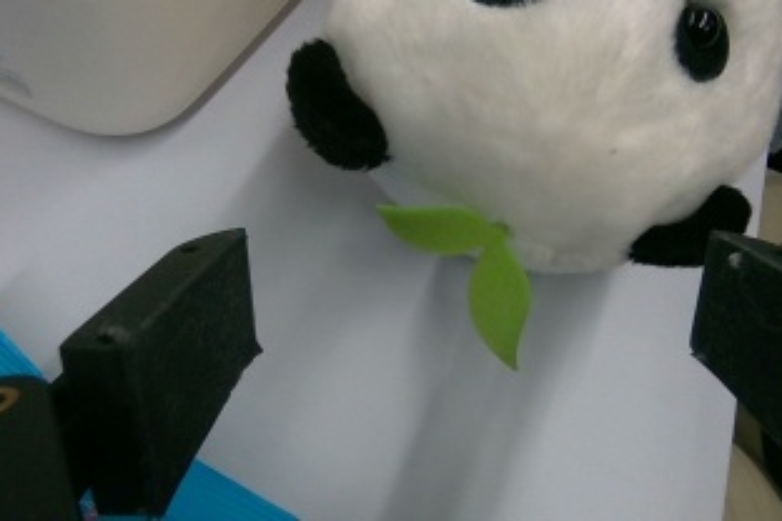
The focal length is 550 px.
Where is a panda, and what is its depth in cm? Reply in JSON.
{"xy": [560, 81], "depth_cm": 12.1}
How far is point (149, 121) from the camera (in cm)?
19.2
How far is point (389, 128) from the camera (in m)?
0.14
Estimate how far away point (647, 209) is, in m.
0.14
